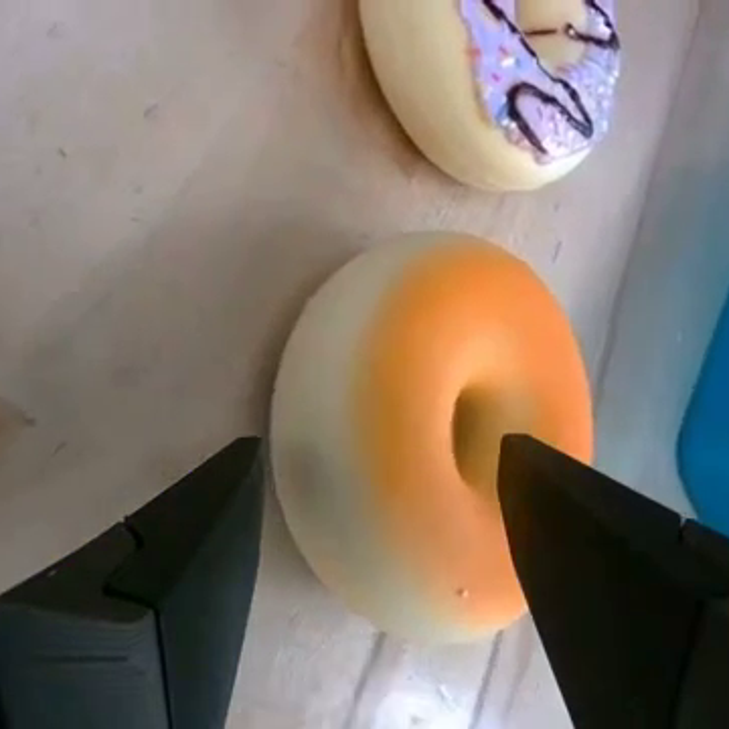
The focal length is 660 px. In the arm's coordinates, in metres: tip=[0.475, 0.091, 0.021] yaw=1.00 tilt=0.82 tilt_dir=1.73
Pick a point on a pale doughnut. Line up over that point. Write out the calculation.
Pale doughnut: pixel (434, 39)
Spot straight below the gripper: (392, 470)
Gap right in the picture: about 0.015 m
Gap up in the picture: about 0.087 m
Picture right, in the arm's axes = (cos(yaw), sin(yaw)) = (cos(1.00), sin(1.00)) = (0.540, 0.841)
Picture up, in the arm's axes = (-sin(yaw), cos(yaw)) = (-0.841, 0.540)
Move = gap right * picture right + gap up * picture up = 0.015 * (0.540, 0.841) + 0.087 * (-0.841, 0.540) = (-0.065, 0.060) m
Target = tip + move = (0.475, 0.091) + (-0.065, 0.060) = (0.410, 0.151) m
Length of the move = sqrt((-0.065)^2 + 0.060^2) = 0.088 m
Lined up before the move (within 0.02 m)? 0.088 >= 0.02, so no
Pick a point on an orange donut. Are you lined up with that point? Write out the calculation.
Orange donut: pixel (430, 365)
Spot straight below the gripper: (392, 470)
Gap right in the picture: about 0.010 m
Gap up in the picture: about 0.018 m
Picture right, in the arm's axes = (cos(yaw), sin(yaw)) = (cos(1.00), sin(1.00)) = (0.540, 0.841)
Picture up, in the arm's axes = (-sin(yaw), cos(yaw)) = (-0.841, 0.540)
Move = gap right * picture right + gap up * picture up = 0.010 * (0.540, 0.841) + 0.018 * (-0.841, 0.540) = (-0.010, 0.018) m
Target = tip + move = (0.475, 0.091) + (-0.010, 0.018) = (0.465, 0.109) m
Length of the move = sqrt((-0.010)^2 + 0.018^2) = 0.021 m
Lined up (within 0.02 m)? 0.021 >= 0.02, so no
